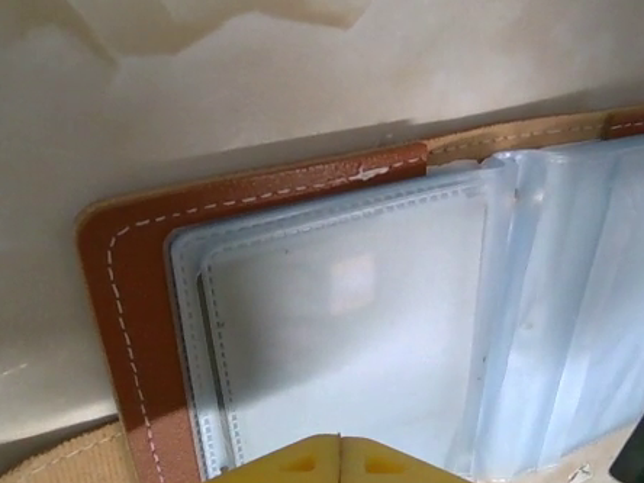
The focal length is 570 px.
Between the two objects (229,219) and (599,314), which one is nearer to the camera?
(229,219)

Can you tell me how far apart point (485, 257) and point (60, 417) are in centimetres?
8.1

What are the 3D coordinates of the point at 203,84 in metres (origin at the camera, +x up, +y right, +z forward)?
(0.022, -0.016, 0.081)

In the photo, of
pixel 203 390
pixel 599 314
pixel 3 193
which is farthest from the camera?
pixel 599 314

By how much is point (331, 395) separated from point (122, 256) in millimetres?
48

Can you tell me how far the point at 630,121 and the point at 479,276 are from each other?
0.04 metres

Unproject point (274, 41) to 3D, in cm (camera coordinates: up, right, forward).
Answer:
(2.9, -0.7, 8.3)

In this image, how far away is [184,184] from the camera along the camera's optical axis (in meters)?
0.09

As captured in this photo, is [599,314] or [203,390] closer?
[203,390]

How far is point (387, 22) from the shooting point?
0.09 m

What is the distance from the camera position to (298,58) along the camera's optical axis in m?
0.09

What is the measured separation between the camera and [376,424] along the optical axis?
0.385ft

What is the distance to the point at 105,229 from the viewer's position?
81 mm

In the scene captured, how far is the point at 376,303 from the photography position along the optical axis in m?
0.10

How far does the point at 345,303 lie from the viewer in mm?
100

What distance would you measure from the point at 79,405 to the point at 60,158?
0.141ft

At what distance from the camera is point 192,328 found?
0.09 meters

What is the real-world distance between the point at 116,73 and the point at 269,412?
6.2 centimetres

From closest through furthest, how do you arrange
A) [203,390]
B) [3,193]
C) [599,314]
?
[3,193] < [203,390] < [599,314]

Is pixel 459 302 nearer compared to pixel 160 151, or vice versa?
pixel 160 151

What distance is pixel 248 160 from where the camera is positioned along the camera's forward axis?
3.51 inches

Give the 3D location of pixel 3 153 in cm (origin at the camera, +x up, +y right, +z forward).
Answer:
(1.1, -4.0, 7.3)

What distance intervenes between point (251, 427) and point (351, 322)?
2.6cm
